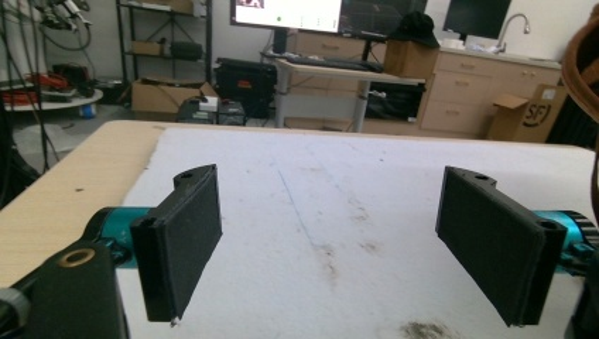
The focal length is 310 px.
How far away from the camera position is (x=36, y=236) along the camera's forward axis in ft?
0.717

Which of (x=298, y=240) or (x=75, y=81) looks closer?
(x=298, y=240)

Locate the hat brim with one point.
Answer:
(584, 64)

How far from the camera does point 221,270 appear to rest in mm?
203

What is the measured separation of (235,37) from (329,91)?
1152 millimetres

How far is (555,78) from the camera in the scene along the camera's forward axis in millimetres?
3133

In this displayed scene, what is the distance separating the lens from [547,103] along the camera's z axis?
2.772 metres

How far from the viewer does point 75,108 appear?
2.486 meters

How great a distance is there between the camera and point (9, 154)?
931mm

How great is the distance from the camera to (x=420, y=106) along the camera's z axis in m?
3.131

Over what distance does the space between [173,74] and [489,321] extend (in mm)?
3389

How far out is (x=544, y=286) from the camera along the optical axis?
0.066 metres

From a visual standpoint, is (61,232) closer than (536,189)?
Yes

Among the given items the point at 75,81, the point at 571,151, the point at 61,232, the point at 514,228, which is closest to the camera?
the point at 514,228

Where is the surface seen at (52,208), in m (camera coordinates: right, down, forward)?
(-0.204, 0.032, 0.252)

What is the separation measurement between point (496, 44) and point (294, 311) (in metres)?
4.063

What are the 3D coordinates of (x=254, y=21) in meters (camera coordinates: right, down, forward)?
(-0.244, -0.807, 1.669)

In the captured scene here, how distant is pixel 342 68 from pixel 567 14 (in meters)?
3.205
